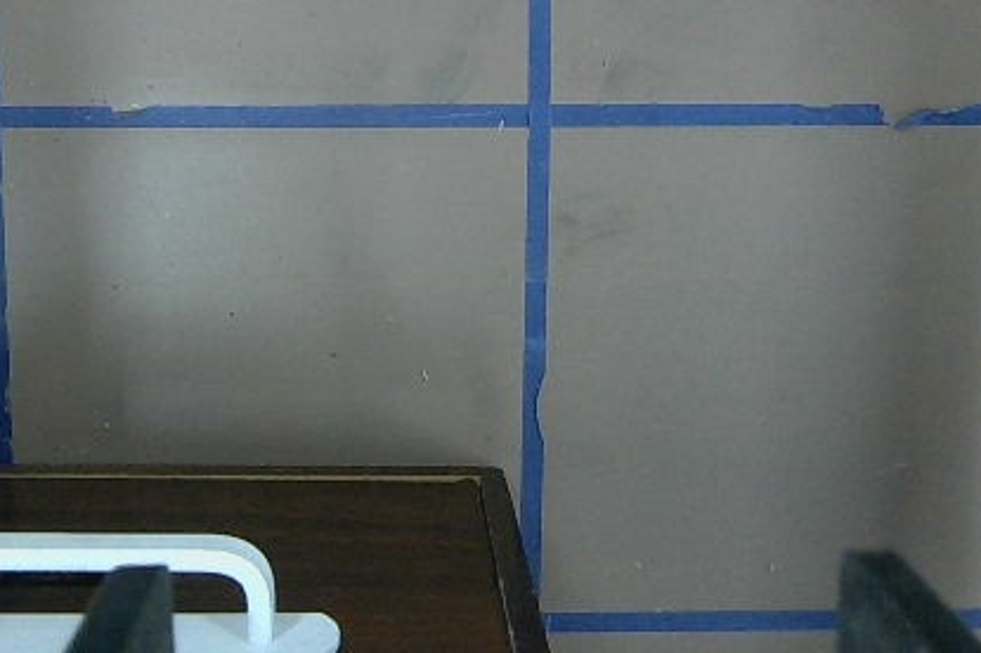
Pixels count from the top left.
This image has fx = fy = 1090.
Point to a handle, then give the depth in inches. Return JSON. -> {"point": [13, 554], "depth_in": 14}
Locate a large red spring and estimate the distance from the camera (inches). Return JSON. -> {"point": null, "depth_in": null}
